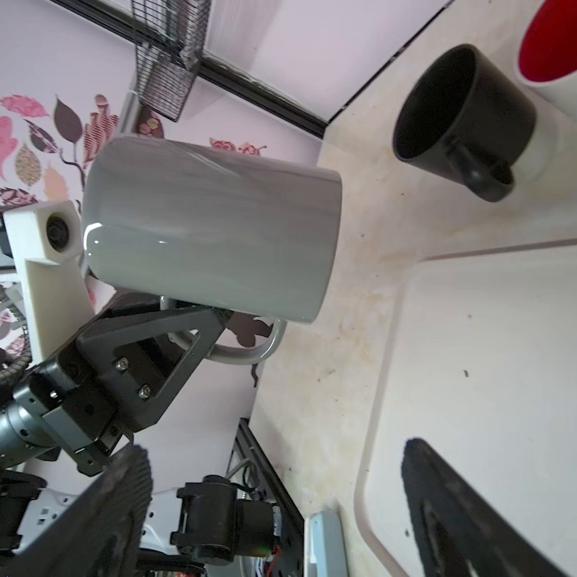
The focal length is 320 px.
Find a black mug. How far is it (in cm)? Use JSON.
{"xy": [466, 121], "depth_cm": 23.1}
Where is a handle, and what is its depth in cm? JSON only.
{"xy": [485, 177], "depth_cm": 22.5}
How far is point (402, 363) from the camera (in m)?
0.35
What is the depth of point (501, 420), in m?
0.24
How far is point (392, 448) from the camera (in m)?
0.33
